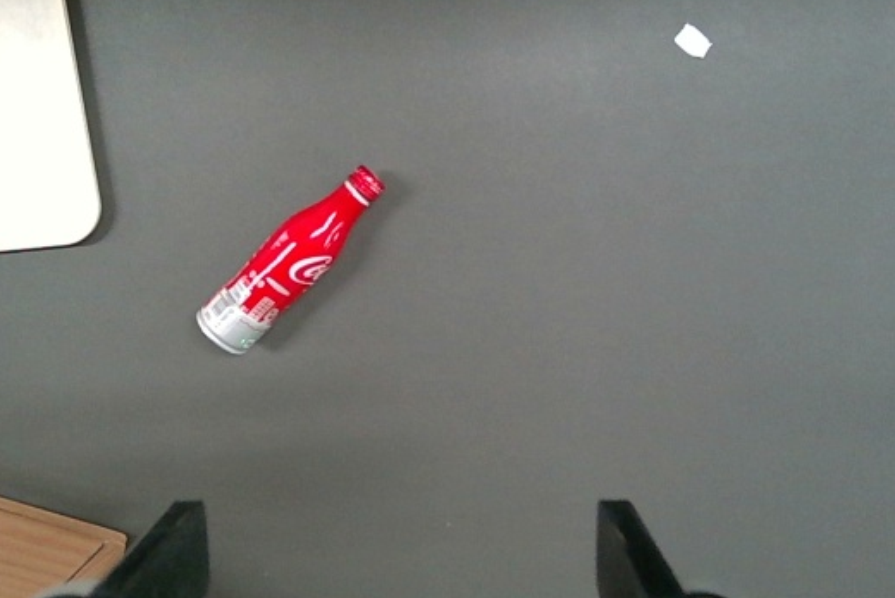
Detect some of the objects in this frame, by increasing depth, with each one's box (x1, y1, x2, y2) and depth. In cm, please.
- red coca-cola bottle: [196, 165, 384, 355], 51.4 cm
- white paper scrap: [675, 24, 713, 59], 55.2 cm

